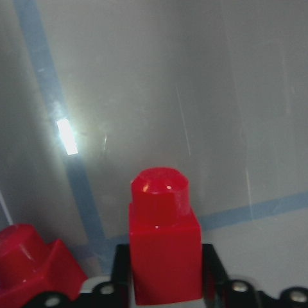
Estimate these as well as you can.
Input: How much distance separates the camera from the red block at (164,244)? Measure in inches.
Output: ~5.1 in
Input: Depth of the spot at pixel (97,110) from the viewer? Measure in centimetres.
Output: ~14.8 cm
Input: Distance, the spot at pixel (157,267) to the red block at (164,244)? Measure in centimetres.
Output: ~1.1 cm
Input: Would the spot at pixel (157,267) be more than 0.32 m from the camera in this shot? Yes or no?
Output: no
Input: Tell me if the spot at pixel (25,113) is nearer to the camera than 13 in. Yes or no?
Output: yes
